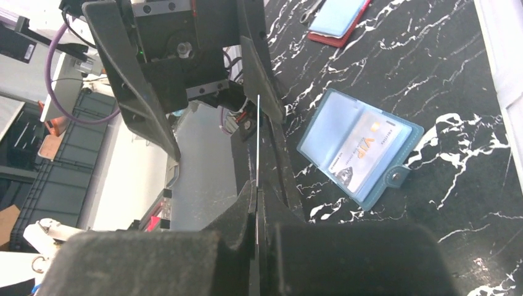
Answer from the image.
Query: Suppose the camera sits at the origin with axes x right, y down, z forward. Where, in cm, is the thin credit card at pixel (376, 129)?
Result: (13.0, -2.4, 30.2)
